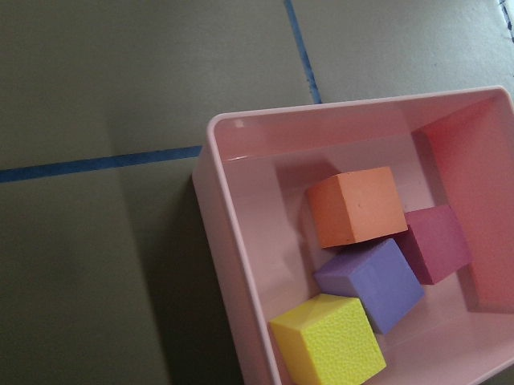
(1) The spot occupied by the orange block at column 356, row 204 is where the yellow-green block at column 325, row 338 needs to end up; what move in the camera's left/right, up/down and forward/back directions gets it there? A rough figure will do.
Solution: 1 inch right, 4 inches up, 2 inches forward
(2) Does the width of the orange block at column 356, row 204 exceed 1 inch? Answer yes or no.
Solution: yes
